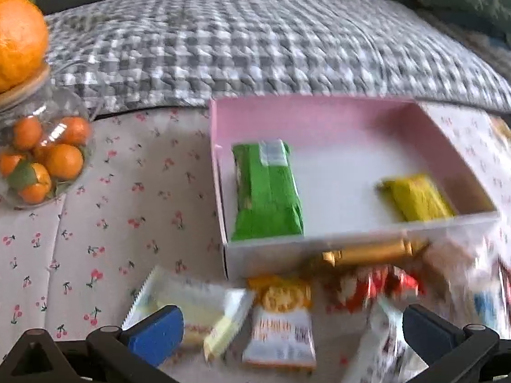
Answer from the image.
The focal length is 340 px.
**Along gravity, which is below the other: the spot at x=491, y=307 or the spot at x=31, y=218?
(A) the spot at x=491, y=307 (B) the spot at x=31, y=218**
(B) the spot at x=31, y=218

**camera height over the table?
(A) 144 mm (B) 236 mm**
(B) 236 mm

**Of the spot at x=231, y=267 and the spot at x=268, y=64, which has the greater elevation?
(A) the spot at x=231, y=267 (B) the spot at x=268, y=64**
(B) the spot at x=268, y=64

